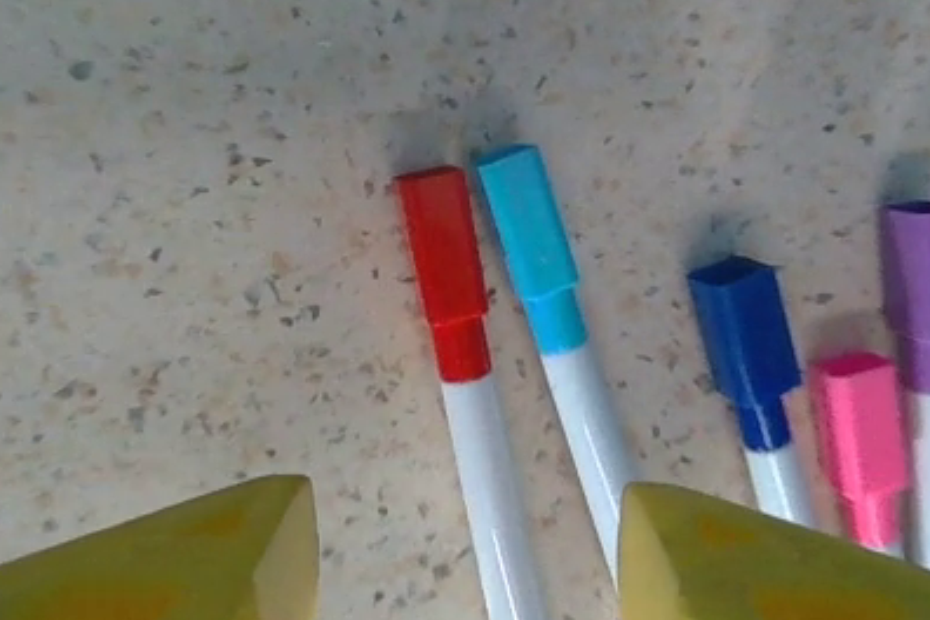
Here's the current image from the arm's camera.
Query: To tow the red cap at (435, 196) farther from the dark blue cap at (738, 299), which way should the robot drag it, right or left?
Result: Left.
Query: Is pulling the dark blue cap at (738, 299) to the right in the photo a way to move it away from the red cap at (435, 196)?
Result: Yes.
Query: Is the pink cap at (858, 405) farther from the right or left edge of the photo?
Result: Left.
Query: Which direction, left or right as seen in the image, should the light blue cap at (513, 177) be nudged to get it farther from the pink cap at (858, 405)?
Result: Left.
